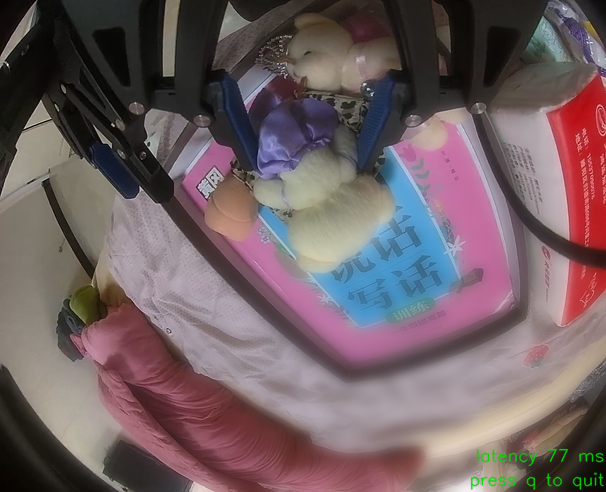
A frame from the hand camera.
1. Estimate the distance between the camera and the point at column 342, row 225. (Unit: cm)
10.6
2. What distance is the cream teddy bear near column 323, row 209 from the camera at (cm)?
10.9
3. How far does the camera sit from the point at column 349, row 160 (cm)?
11.2
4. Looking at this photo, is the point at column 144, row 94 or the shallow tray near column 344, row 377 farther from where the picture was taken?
shallow tray near column 344, row 377
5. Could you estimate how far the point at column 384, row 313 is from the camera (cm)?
20.7
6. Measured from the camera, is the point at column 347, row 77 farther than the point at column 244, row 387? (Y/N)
N
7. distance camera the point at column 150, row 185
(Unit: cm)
12.0
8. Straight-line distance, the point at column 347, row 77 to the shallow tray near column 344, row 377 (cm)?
29.8
